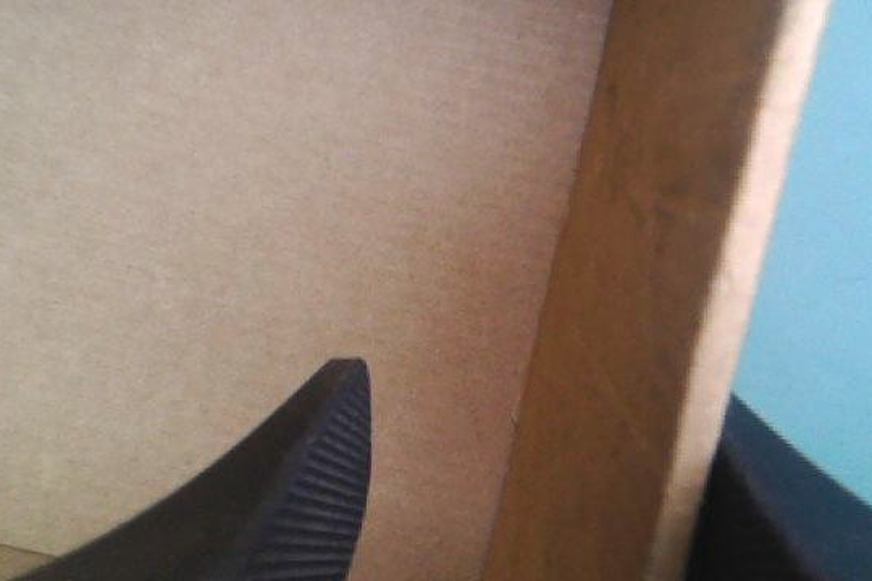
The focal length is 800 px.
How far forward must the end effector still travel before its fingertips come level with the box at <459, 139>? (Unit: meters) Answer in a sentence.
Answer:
To be level with the box at <459, 139>, the gripper must still advance 0.077 meters.
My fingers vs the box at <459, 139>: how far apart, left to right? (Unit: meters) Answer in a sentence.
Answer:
The lateral offset of the box at <459, 139> from the gripper fingertips is 0.012 meters to the left.
